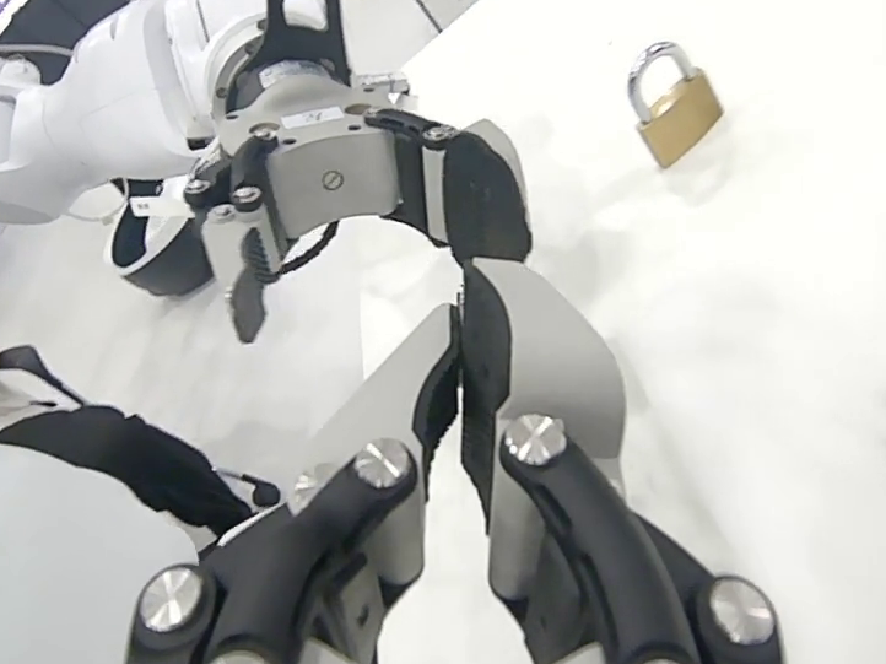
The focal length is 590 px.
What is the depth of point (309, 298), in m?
1.92
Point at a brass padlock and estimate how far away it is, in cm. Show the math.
Location: (685, 112)
Opposite edges: (639, 118), (707, 78)
Apparent size = √((707 - 639)² + (118 - 78)²) = 79 px
Physical size ≈ 3.9 cm
Depth = focal length × physical size / apparent size = 590 × 3.9 / 79 = 29.1 cm
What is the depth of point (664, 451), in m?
0.24
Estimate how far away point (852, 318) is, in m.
0.22
